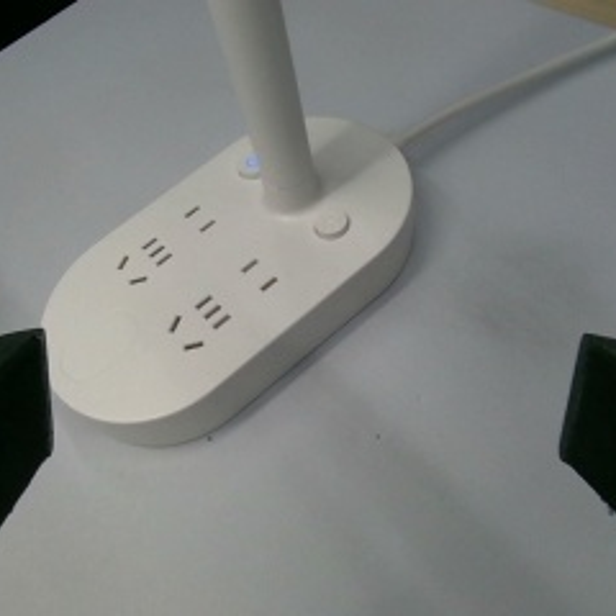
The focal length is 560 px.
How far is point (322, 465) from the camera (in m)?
0.212
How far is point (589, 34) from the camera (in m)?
0.297
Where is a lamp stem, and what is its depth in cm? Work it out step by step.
Pixel: (270, 101)
Edges: (244, 109), (298, 92)
Size in the image = √((298 − 244)² + (109 − 92)²) = 57 px
Real size ≈ 2.0 cm
Depth = focal length × real size / size in the image = 560 × 2.0 / 57 = 19.6 cm
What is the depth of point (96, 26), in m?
0.426
